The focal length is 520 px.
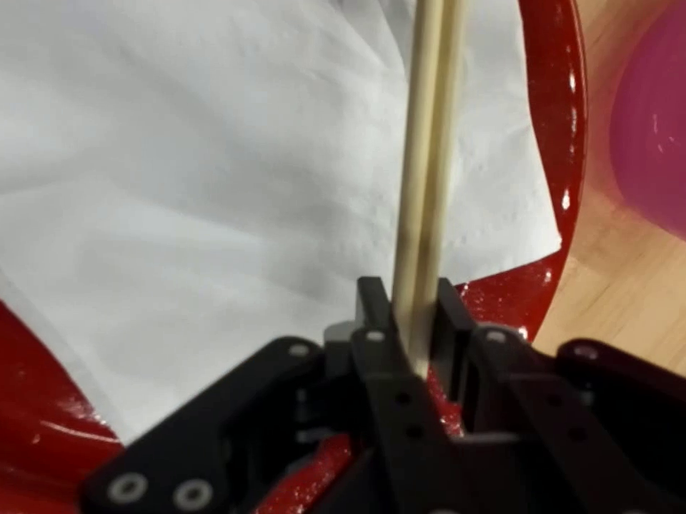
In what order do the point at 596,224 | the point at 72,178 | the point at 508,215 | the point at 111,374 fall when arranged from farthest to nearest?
the point at 596,224 > the point at 508,215 > the point at 111,374 > the point at 72,178

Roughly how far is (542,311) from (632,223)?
79 millimetres

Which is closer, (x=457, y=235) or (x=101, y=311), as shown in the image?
(x=101, y=311)

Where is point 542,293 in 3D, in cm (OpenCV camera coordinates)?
(7.1, 1.3, 19.2)

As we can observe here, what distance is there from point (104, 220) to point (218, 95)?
0.048 m

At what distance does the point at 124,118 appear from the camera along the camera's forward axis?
5.42 inches

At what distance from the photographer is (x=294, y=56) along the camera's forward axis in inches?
5.81

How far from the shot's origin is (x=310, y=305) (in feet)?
0.588

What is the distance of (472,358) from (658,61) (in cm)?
13.4

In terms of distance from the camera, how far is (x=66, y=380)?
15.4 centimetres

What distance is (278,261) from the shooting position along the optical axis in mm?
169

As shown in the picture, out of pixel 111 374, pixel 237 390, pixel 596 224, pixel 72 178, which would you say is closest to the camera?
pixel 237 390

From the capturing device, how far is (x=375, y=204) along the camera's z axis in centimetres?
17.5

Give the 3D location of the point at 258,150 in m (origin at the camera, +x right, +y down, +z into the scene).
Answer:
(-0.025, -0.032, 0.154)

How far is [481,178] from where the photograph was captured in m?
0.176

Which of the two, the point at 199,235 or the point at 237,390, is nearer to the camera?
the point at 237,390

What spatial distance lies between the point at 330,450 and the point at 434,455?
0.117 meters

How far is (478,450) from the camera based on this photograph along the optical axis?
94 mm

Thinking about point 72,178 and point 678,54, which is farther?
point 678,54

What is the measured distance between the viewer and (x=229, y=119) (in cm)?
14.8

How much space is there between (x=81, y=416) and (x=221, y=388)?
83mm

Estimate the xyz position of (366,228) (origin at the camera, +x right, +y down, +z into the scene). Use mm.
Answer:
(8, -10, 177)
